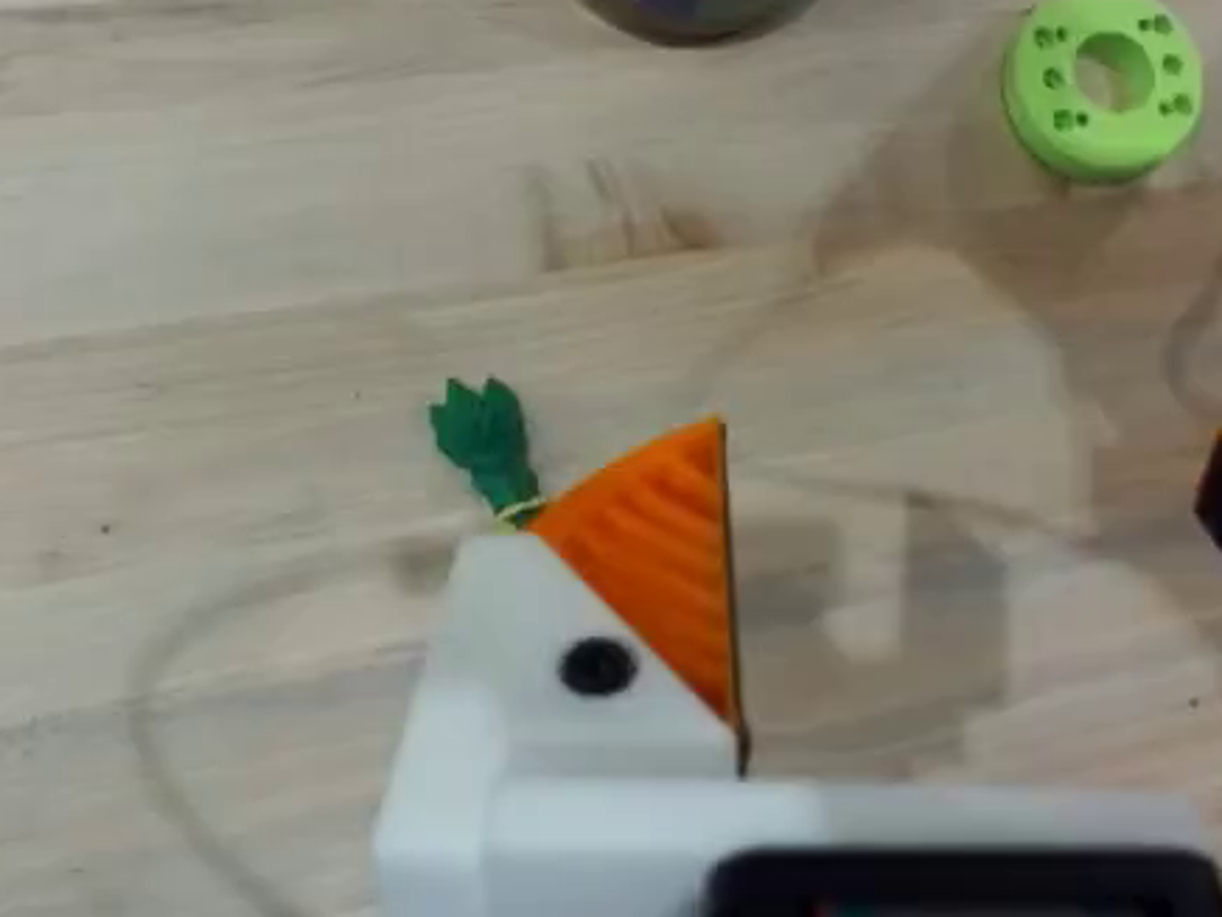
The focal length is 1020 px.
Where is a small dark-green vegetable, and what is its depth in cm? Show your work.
Location: (486, 441)
Endpoints: (469, 385), (501, 513)
Size in pixels = √((501 − 469)² + (513 − 385)²) = 132 px
Physical size ≈ 5.1 cm
Distance from the camera = focal length × physical size ÷ size in pixels = 1020 × 5.1 ÷ 132 = 39.4 cm
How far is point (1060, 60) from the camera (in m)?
0.446
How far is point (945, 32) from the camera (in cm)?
46.4
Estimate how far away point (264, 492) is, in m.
0.394
